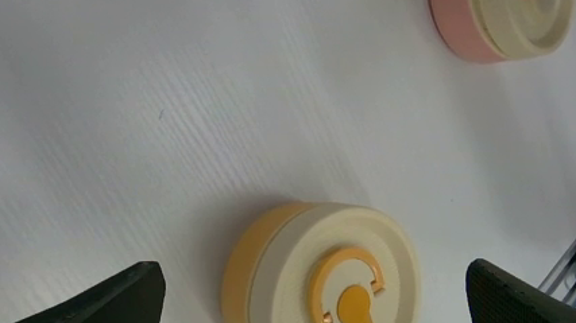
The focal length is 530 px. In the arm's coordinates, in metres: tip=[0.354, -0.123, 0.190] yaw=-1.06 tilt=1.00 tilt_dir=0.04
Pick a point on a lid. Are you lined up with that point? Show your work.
Lid: pixel (333, 303)
Going straight down, the gripper lands at: (133, 236)
Offset right in the picture ≈ 0.094 m
Offset up in the picture ≈ -0.038 m
Picture right, in the arm's axes = (cos(yaw), sin(yaw)) = (cos(-1.06), sin(-1.06)) = (0.489, -0.872)
Picture up, in the arm's axes = (-sin(yaw), cos(yaw)) = (0.872, 0.489)
Move = offset right × picture right + offset up × picture up = 0.094 × (0.489, -0.872) + (-0.038) × (0.872, 0.489) = (0.013, -0.101) m
Target = tip + move = (0.354, -0.123) + (0.013, -0.101) = (0.367, -0.224) m
Length of the move = √(0.013² + (-0.101)²) = 0.102 m
Lined up (within 0.02 m)? 0.102 ≥ 0.02, so no
